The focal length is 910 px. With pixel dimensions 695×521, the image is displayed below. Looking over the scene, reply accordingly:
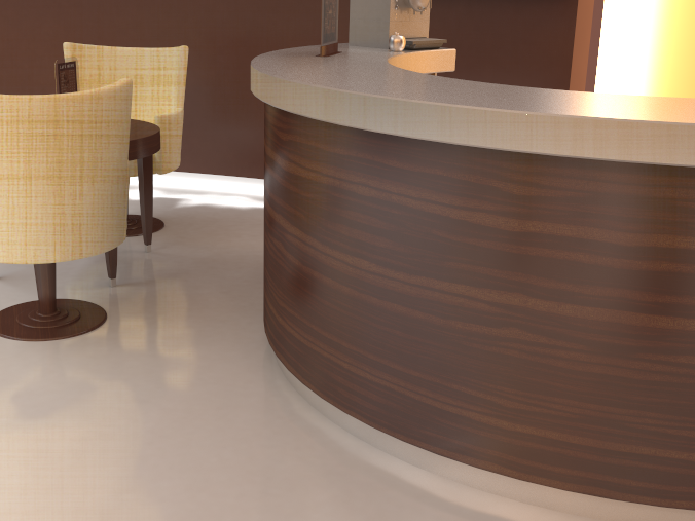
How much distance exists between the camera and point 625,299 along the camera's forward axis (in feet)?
7.52

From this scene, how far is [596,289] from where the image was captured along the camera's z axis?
2307 millimetres

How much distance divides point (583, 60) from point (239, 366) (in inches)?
109

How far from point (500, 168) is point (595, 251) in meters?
0.31

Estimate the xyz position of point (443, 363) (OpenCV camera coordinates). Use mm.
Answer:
(268, 287, 2560)

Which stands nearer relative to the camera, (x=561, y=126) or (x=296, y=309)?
(x=561, y=126)

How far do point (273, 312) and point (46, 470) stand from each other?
3.22ft

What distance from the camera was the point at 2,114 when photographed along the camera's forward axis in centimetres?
314

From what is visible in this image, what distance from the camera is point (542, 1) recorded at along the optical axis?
16.2ft

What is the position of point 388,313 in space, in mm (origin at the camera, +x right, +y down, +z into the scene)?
(117, 155, 2649)

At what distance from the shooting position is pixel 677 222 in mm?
2210

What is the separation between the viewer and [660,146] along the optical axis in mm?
2120

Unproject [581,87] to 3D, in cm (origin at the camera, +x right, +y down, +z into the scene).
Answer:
(128, -95, 506)

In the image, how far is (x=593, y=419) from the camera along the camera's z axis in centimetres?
240

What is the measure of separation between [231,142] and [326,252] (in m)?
3.40

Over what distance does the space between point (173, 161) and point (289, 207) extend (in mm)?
2184

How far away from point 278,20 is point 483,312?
3.75 metres

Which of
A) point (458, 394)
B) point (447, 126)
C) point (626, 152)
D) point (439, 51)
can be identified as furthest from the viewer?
point (439, 51)

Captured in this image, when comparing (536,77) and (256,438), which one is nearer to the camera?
(256,438)

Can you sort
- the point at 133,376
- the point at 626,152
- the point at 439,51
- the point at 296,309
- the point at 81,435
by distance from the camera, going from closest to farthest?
the point at 626,152, the point at 81,435, the point at 296,309, the point at 133,376, the point at 439,51

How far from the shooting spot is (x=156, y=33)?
597 centimetres

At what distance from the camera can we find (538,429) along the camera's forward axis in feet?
8.09

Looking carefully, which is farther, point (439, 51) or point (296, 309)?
point (439, 51)
